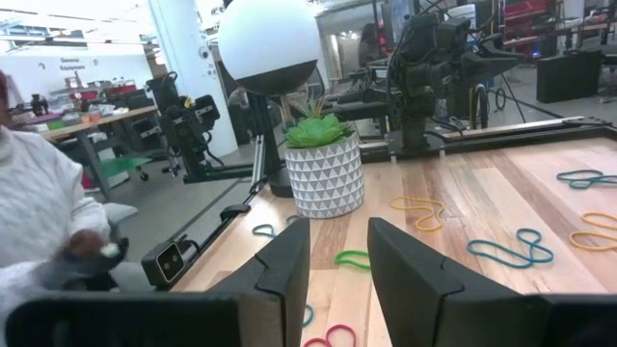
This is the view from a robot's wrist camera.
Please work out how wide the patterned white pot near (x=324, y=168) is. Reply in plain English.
The patterned white pot near (x=324, y=168) is approximately 12.3 centimeters in width.
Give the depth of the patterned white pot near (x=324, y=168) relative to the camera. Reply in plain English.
The patterned white pot near (x=324, y=168) lies at roughly 50.6 centimeters from the camera.
